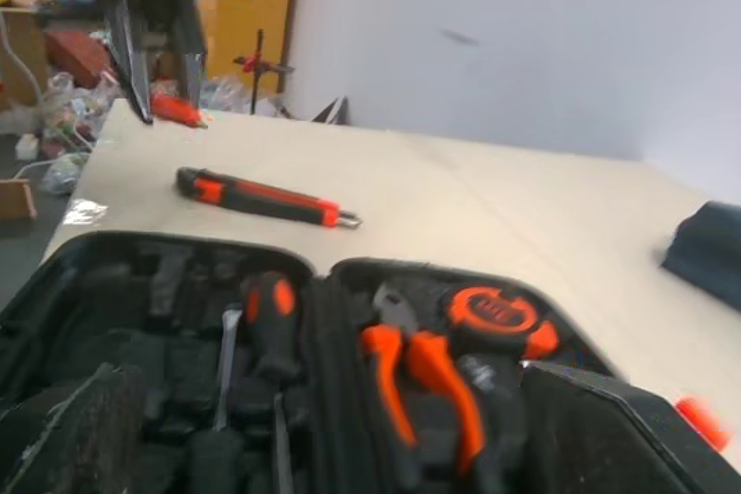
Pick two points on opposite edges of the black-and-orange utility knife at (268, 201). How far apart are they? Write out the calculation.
Real size ≈ 15.5 cm
Edge pixels: (176, 180), (359, 223)
Size in pixels = √((359 - 176)² + (223 - 180)²) = 188 px
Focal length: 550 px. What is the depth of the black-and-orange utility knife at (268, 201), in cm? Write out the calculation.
Depth = focal length · real size / size in pixels = 550 · 15.5 / 188 = 45.3 cm
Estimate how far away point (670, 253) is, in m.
0.500
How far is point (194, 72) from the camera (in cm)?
32.7
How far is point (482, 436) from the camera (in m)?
0.235
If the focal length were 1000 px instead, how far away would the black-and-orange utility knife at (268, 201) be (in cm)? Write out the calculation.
Depth = focal length · real size / size in pixels = 1000 · 15.5 / 188 = 82.4 cm
